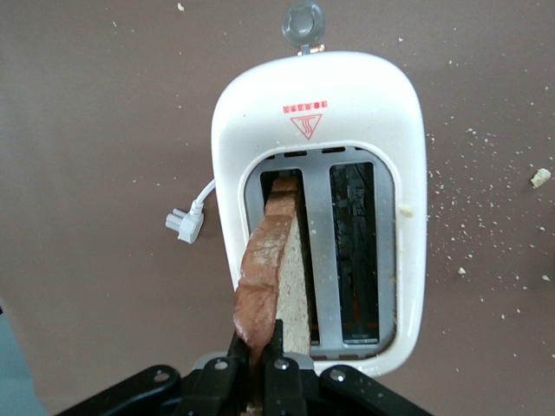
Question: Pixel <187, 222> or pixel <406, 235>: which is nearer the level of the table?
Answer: pixel <187, 222>

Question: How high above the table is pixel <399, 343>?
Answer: 16.1 centimetres

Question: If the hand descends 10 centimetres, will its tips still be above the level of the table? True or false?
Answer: true

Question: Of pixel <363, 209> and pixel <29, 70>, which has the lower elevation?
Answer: pixel <29, 70>

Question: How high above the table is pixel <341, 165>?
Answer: 15.1 centimetres

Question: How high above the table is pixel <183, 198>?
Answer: 0.0 centimetres

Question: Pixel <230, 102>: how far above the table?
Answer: 16.1 centimetres

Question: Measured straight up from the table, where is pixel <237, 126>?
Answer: 16.4 centimetres

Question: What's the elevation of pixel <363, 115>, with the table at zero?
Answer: 16.2 centimetres

